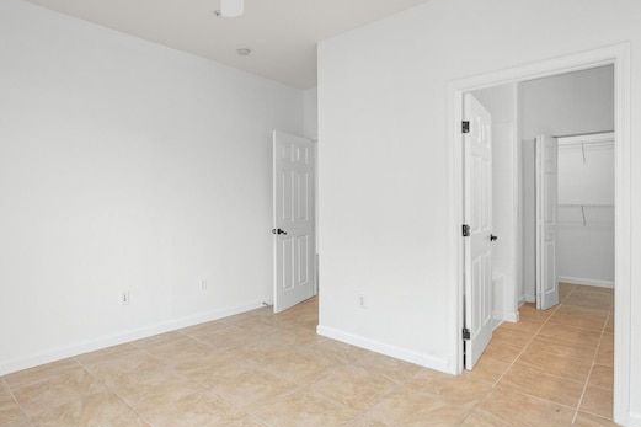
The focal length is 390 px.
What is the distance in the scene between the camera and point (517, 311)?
4.32 meters

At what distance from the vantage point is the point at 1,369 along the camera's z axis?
2.74m

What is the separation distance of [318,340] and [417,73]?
8.01ft

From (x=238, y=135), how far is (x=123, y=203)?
1543 mm

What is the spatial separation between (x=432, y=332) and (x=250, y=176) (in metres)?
2.68

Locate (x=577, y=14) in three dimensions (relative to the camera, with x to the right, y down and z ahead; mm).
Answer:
(1511, -1179, 2422)

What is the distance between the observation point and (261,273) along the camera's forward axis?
4.78 meters

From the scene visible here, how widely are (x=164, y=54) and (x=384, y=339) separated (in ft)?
11.0

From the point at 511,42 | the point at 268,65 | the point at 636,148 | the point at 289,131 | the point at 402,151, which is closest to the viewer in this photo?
the point at 636,148

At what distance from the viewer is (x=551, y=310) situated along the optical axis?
466cm

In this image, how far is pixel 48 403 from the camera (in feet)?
7.87

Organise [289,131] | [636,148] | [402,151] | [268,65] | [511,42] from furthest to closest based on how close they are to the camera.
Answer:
1. [289,131]
2. [268,65]
3. [402,151]
4. [511,42]
5. [636,148]

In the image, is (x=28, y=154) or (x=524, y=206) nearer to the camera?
(x=28, y=154)

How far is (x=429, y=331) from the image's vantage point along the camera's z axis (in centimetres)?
306

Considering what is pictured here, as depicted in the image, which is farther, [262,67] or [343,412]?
[262,67]

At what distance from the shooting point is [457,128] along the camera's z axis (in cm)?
293

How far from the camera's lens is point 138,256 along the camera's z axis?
3.56m

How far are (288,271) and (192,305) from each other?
119cm

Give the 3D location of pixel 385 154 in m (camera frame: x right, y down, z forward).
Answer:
(0.53, -0.49, 3.29)

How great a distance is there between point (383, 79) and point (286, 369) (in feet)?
8.05

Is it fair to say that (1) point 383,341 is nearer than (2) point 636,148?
No

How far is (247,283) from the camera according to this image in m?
4.62

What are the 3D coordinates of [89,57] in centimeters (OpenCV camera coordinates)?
(-197, -133, 321)
